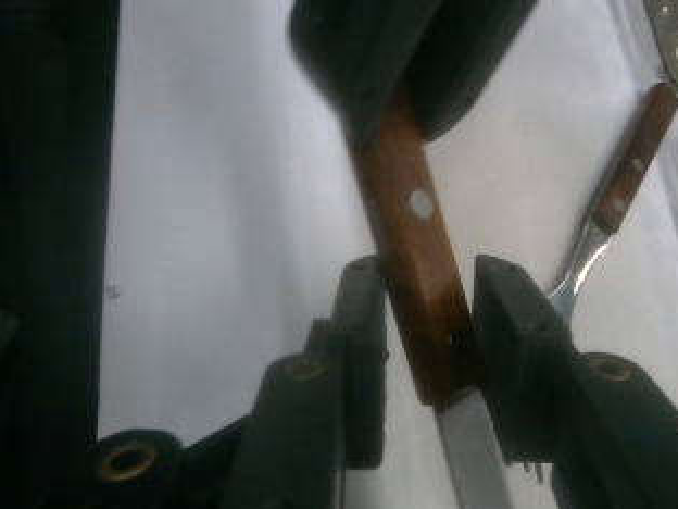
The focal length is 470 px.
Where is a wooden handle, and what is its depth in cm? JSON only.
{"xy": [637, 151], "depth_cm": 20.3}
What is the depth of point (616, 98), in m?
0.224
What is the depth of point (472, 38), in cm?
8.3
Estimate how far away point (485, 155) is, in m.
0.179
